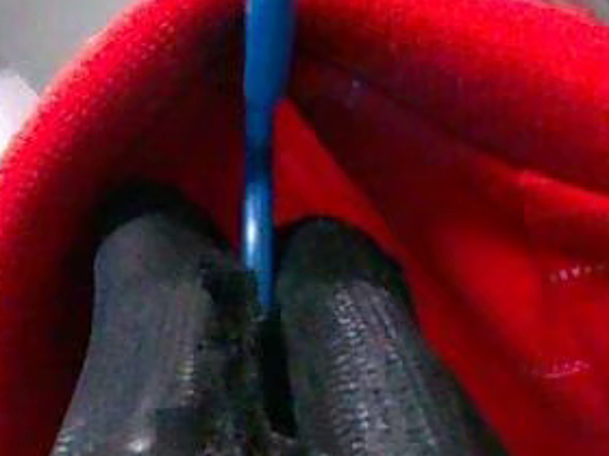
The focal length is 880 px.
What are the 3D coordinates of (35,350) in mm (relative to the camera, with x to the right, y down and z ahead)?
(-27, 12, 87)

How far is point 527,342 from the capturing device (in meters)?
0.112

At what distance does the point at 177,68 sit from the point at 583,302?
5.8 centimetres

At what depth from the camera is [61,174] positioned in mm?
84

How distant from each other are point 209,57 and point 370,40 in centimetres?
1.9

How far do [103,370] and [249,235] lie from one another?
26 millimetres

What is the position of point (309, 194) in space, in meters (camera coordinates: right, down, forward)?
(0.000, -0.004, 0.104)

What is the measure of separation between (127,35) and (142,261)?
2.4 cm

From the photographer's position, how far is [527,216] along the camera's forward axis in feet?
0.347

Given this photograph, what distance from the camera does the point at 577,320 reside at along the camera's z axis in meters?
0.113

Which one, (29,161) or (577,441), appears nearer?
(29,161)

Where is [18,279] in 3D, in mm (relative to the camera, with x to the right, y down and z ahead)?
(-28, 5, 84)

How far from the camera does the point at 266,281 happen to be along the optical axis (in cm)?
8.7

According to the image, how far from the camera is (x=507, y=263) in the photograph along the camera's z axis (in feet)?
0.356

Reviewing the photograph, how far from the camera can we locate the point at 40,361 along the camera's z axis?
8.7 centimetres

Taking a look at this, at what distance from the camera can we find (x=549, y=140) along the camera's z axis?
10.3cm

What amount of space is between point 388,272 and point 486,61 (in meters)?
0.029

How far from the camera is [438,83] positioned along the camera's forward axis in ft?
0.329

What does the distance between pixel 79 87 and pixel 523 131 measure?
0.050m
